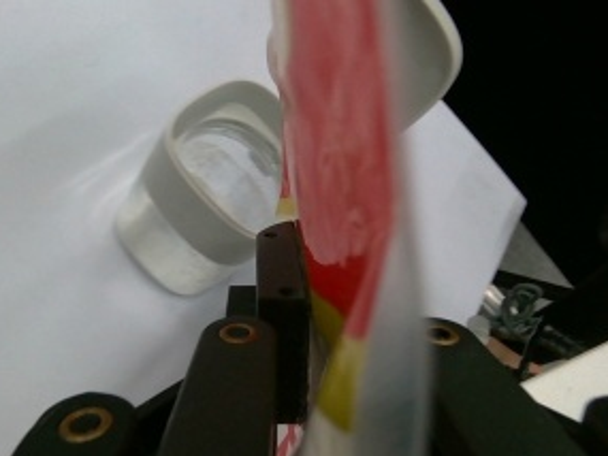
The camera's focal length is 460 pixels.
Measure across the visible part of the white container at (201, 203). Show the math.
Physical span: about 12.0 cm
Edge pixels: (157, 279), (269, 93)
Span in pixels = sqrt((269 - 157)^2 + (279 - 93)^2) = 217 px
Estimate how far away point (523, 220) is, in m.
1.31
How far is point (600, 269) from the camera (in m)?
0.44
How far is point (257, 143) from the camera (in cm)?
24.8
